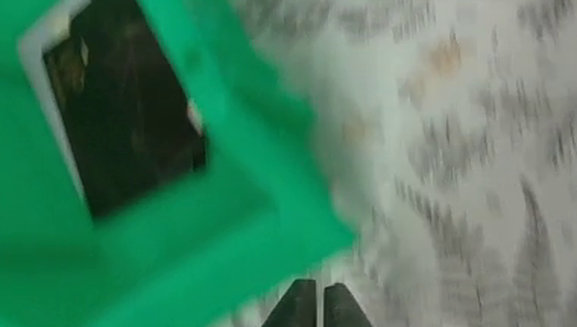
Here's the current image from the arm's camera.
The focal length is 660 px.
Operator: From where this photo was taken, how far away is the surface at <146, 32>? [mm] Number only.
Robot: 277
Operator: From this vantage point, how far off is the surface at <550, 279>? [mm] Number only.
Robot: 205
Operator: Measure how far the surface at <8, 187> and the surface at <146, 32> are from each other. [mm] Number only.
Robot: 82
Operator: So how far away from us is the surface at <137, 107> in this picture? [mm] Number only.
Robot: 275
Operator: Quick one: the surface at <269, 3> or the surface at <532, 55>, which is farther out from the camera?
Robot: surface at <269, 3>
